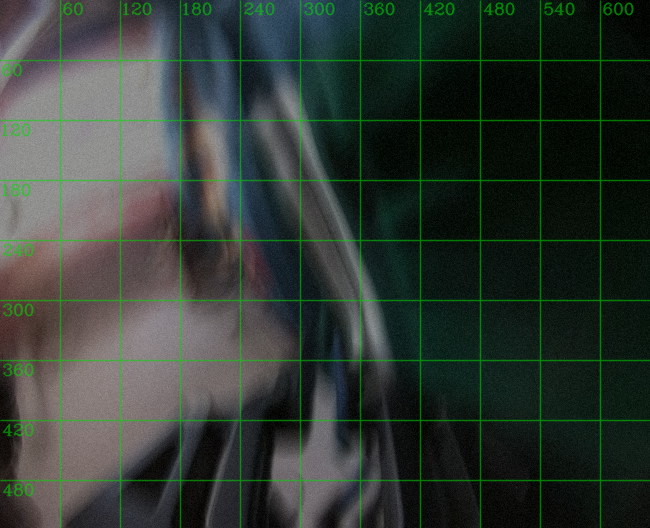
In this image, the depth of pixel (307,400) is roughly 0.082 meters.
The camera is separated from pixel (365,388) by 0.084 meters.
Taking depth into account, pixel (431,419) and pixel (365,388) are 0.026 meters apart.
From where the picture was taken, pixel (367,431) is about 0.069 meters away.
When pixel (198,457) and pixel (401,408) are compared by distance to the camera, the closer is pixel (198,457).
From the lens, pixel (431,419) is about 0.067 meters away.
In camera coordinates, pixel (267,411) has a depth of 0.069 meters.
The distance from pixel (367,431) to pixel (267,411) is 0.032 meters.
